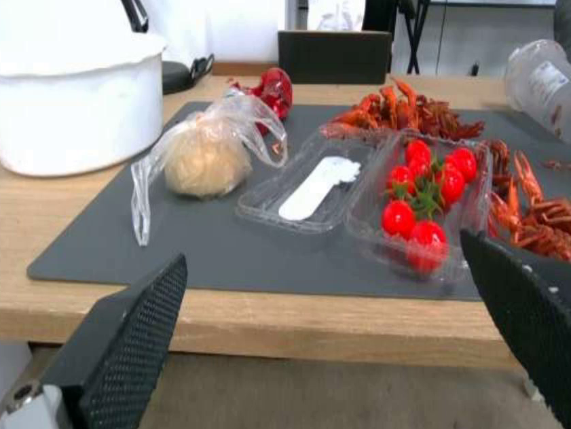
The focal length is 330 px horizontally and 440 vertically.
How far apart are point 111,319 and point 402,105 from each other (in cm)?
42.8

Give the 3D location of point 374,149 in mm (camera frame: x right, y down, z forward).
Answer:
(107, -58, 405)

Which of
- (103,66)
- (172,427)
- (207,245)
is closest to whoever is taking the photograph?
(207,245)

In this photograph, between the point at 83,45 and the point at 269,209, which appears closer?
the point at 269,209

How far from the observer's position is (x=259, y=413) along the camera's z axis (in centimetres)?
104.6

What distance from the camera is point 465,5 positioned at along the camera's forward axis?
232.4 centimetres

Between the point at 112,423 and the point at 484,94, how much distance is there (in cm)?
75.2

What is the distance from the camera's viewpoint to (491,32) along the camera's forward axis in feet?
8.41

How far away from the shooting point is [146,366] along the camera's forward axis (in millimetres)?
89

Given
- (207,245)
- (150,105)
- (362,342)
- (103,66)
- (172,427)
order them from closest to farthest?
(362,342) → (207,245) → (103,66) → (150,105) → (172,427)

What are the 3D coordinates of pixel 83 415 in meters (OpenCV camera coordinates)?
(-0.040, 0.029, 0.065)

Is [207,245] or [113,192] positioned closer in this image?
[207,245]

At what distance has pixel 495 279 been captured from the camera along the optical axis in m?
0.10

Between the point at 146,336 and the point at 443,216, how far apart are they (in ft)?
0.92

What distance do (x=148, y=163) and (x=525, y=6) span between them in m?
2.90

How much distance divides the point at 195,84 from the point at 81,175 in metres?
0.36

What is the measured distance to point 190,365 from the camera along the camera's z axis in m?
1.17

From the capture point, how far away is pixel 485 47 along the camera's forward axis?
260.7 centimetres

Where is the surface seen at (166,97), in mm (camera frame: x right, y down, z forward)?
(-220, -160, 620)

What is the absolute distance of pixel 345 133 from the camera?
0.44 metres

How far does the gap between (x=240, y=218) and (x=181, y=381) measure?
966 mm

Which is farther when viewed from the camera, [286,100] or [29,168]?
[286,100]

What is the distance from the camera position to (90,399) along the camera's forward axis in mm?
66
